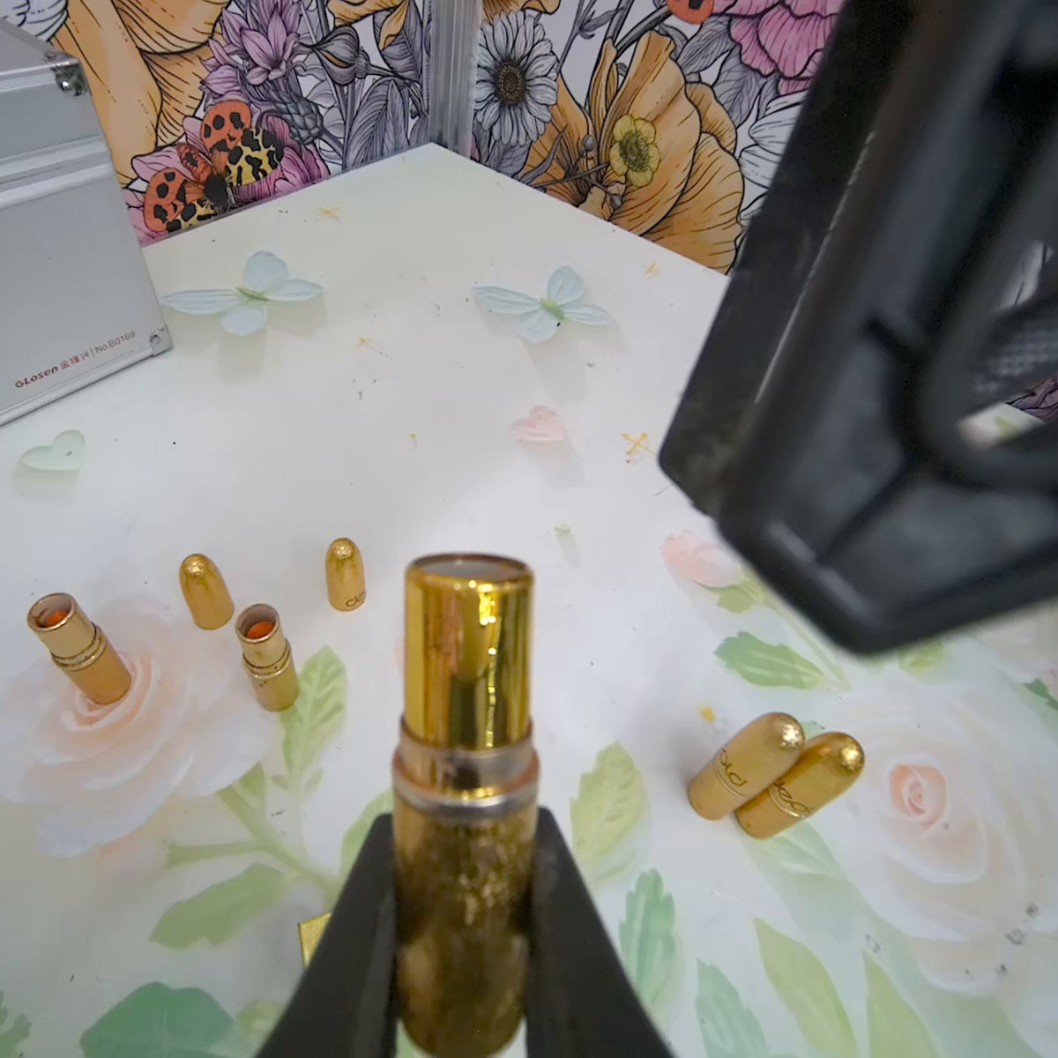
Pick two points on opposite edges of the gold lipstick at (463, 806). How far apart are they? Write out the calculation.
True size ≈ 1.7 cm
Edges: (393, 806), (536, 806)
Size in pixels = 536 - 393 = 143 px
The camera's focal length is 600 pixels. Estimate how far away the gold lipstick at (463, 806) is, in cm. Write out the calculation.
Distance = focal length · true size / size in pixels = 600 · 1.7 / 143 = 7.1 cm
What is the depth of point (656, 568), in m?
0.343
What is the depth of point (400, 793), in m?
0.072
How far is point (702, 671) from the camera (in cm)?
30.5
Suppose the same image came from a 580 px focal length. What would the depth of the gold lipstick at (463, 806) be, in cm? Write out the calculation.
Distance = focal length · true size / size in pixels = 580 · 1.7 / 143 = 6.9 cm
